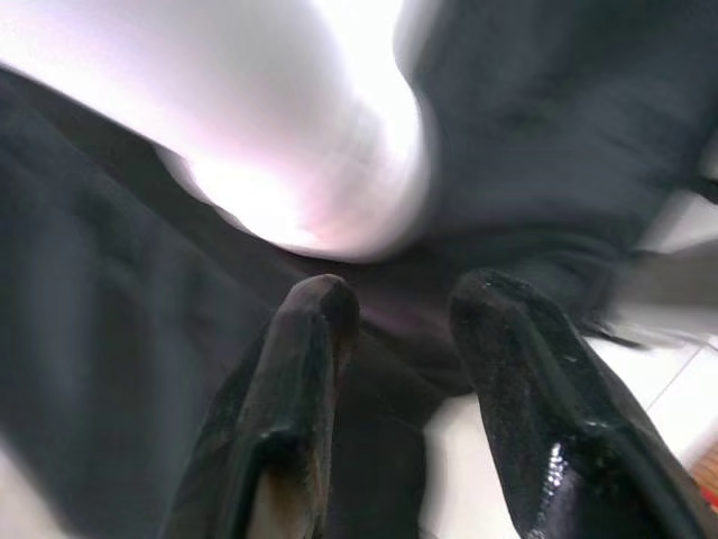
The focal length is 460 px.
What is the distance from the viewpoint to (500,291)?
0.077 metres

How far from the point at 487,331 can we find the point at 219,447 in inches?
1.81

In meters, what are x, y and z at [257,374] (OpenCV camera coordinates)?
(-0.015, 0.015, 0.064)

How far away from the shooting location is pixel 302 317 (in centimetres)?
7.4

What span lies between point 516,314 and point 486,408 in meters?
0.023

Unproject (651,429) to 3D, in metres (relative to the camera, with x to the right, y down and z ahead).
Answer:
(0.037, 0.021, 0.058)

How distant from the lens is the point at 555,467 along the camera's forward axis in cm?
5.9

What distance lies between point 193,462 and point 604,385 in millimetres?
55

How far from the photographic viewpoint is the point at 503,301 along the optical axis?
75mm

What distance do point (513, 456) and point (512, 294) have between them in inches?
1.00

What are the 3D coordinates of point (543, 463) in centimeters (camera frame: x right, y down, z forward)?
(2.4, 2.6, 6.1)

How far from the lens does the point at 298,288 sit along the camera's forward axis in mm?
91

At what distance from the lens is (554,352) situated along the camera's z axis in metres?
0.064

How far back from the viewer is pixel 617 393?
0.197ft

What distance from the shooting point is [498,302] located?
0.245 feet

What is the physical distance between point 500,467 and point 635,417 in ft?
0.083

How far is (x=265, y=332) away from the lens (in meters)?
0.072

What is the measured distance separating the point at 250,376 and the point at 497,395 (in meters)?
0.040
